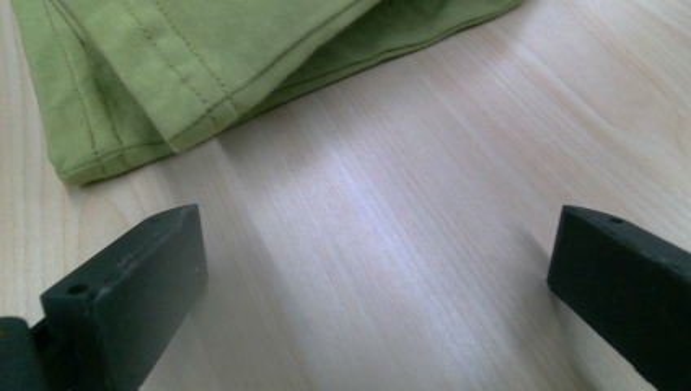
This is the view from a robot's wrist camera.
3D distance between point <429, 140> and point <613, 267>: 0.063 metres
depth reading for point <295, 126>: 0.118 metres
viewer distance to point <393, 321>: 0.090 metres
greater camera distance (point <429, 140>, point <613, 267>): Point <429, 140>
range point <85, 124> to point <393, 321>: 0.111 metres
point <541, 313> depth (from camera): 0.091 metres
